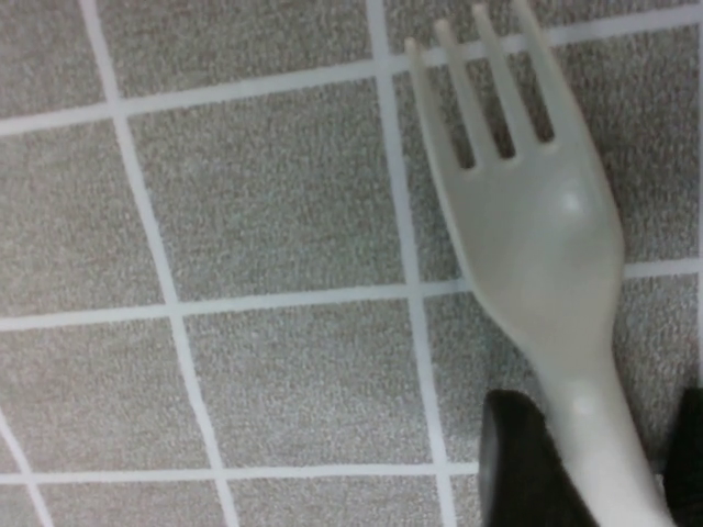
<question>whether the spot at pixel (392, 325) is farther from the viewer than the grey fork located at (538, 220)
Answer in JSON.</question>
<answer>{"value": true}</answer>
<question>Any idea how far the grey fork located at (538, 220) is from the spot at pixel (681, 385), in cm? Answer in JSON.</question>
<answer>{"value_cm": 5}</answer>
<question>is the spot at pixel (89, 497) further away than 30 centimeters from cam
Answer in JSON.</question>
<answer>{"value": false}</answer>
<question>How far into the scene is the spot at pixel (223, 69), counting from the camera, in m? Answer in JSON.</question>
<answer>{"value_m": 0.12}</answer>
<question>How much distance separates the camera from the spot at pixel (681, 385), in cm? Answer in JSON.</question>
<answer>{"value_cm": 12}</answer>
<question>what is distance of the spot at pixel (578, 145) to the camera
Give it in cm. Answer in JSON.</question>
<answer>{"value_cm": 11}</answer>
